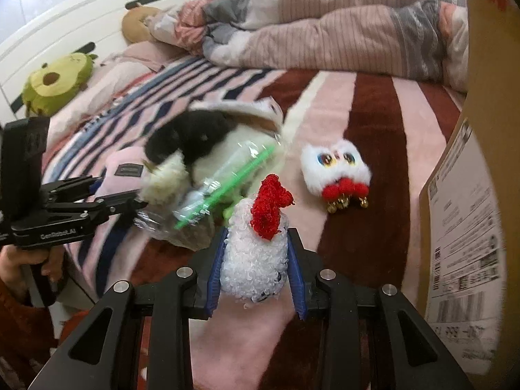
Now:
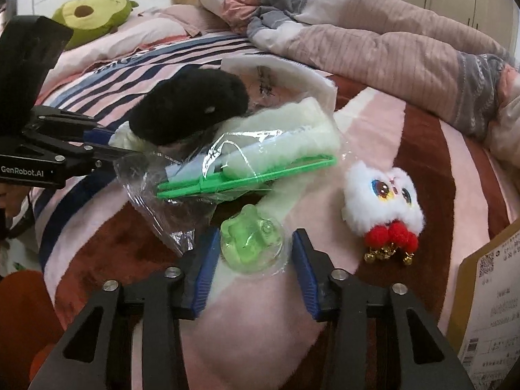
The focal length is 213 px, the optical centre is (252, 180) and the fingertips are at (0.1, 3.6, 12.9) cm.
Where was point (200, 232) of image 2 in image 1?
[212, 237]
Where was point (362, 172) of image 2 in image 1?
[308, 152]
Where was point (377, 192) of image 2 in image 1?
[323, 163]
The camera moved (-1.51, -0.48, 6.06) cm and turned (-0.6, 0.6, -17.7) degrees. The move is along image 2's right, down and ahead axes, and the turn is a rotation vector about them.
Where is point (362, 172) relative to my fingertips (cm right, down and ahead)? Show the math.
Same point in image 1: (308, 152)
Lens distortion: too large to triangulate
Estimated depth ≈ 11.8 cm
Right of the camera ≈ 6.7 cm
Down from the camera ≈ -0.5 cm
Offset = (right, down, depth) − fingertips = (6.7, -0.5, 11.8) − (0.1, 3.6, 12.9) = (6.6, -4.1, -1.1) cm
Between the fingers? no
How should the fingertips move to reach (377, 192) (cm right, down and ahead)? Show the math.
Same point in image 1: (323, 163)
Lens distortion: too large to triangulate
Estimated depth ≈ 10.7 cm
Right of the camera ≈ 7.2 cm
Down from the camera ≈ 0.7 cm
Offset = (right, down, depth) − fingertips = (7.2, 0.7, 10.7) − (0.1, 3.6, 12.9) = (7.1, -2.9, -2.2) cm
Between the fingers? no
